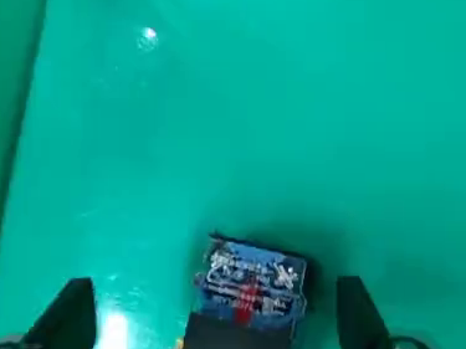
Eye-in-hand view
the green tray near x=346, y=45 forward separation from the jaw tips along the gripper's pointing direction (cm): 4.7
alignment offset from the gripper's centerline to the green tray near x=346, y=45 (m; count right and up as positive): (0.048, 0.079)
